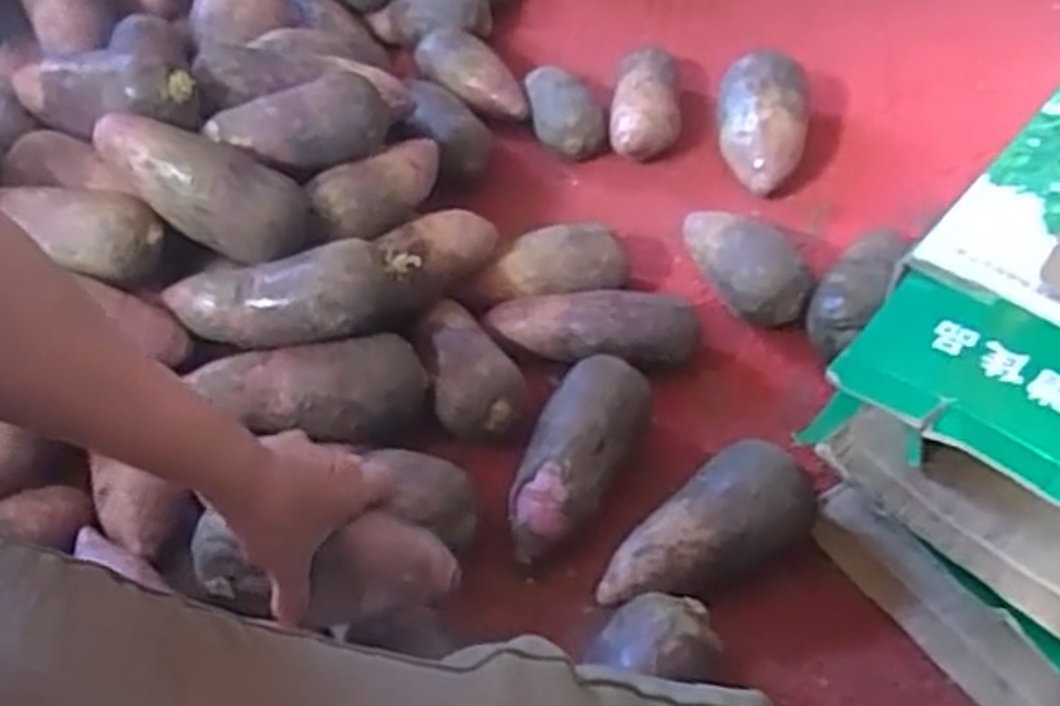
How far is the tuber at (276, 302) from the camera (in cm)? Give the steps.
Opposite edges: (177, 319), (387, 275)
Real span ≈ 16.0 cm
Apparent span = √((387 - 177)² + (319 - 275)²) = 215 px
Focal length ≈ 1070 px
Distance = focal length × real span / apparent span = 1070 × 16.0 / 215 = 79.6 cm
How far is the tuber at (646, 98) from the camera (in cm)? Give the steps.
Opposite edges: (646, 48), (646, 162)
Real span ≈ 11.5 cm
Apparent span = 162 - 48 = 114 px
Distance = focal length × real span / apparent span = 1070 × 11.5 / 114 = 107.9 cm
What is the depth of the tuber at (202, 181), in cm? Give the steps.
Opposite edges: (95, 127), (306, 246)
Real span ≈ 18.3 cm
Apparent span = √((306 - 95)² + (246 - 127)²) = 242 px
Distance = focal length × real span / apparent span = 1070 × 18.3 / 242 = 80.9 cm
